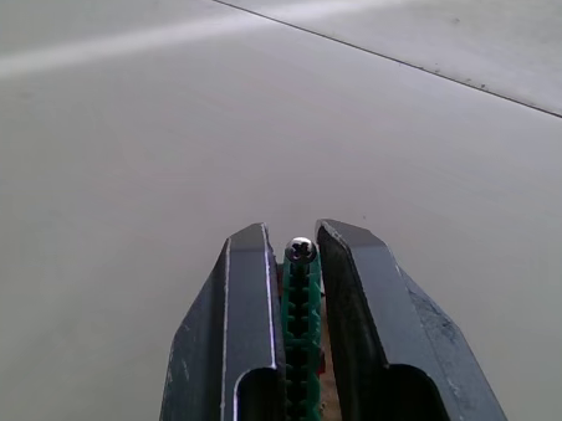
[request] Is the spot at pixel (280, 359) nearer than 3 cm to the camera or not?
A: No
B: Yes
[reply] A
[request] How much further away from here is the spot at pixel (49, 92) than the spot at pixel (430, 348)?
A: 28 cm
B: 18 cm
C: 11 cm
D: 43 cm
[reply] C
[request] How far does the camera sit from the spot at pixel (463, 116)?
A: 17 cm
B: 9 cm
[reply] A
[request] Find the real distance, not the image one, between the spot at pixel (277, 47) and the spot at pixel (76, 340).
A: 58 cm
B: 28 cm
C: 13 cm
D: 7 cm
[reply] C
